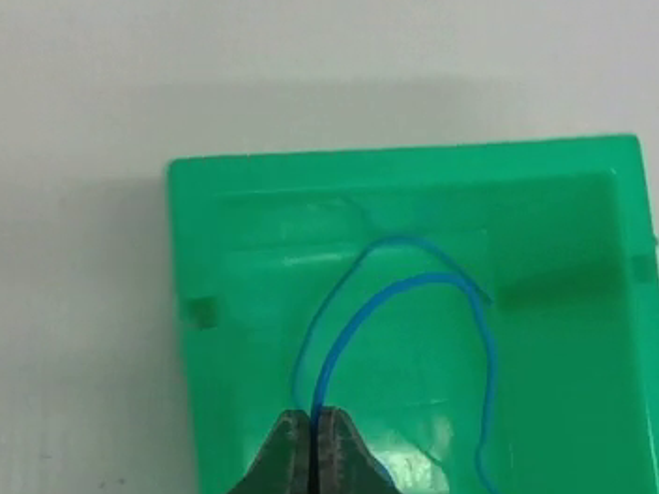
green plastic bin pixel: (615, 345)
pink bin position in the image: no pink bin in this image
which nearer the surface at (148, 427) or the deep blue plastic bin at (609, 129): deep blue plastic bin not found
